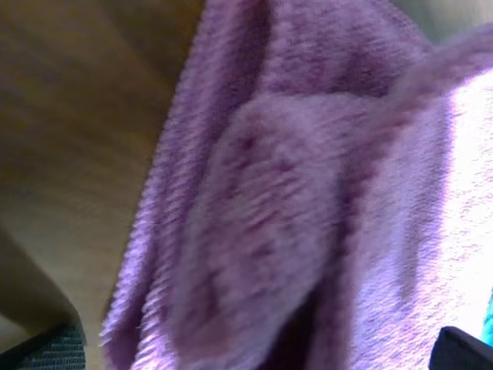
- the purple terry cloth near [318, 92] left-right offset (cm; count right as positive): 1.6
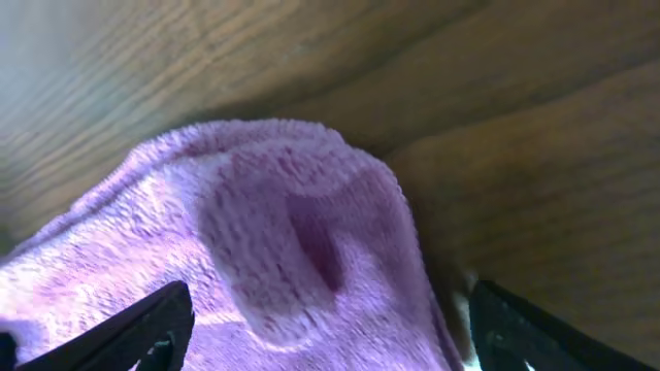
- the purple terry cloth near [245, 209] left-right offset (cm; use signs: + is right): -2.0
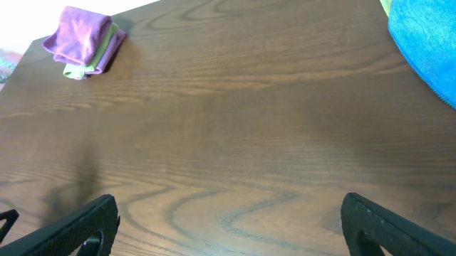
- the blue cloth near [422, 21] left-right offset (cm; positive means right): 28.0
